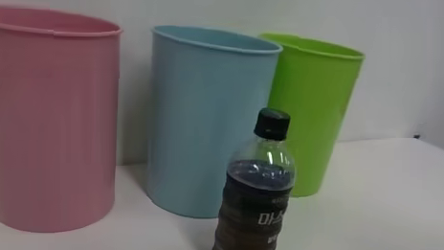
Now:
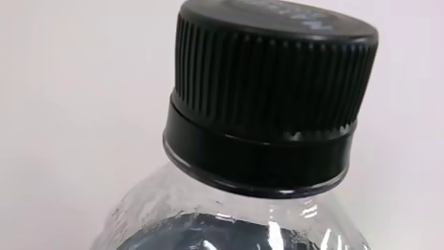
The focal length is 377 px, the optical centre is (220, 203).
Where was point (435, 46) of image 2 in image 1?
out of view
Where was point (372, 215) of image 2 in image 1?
out of view
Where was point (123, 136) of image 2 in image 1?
out of view
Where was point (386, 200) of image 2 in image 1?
out of view
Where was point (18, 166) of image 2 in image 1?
out of view
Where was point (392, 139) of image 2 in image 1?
out of view
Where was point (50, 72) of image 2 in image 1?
out of view
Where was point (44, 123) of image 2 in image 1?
out of view
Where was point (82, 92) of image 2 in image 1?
out of view
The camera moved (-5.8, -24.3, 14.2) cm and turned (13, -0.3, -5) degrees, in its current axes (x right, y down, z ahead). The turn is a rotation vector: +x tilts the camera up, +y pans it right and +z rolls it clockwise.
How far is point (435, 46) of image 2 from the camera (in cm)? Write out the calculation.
In image 1: out of view, so can't triangulate
Depth by eye ≈ 43.9 cm
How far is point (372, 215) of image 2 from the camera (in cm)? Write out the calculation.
In image 1: out of view, so can't triangulate
Depth by eye ≈ 50.4 cm
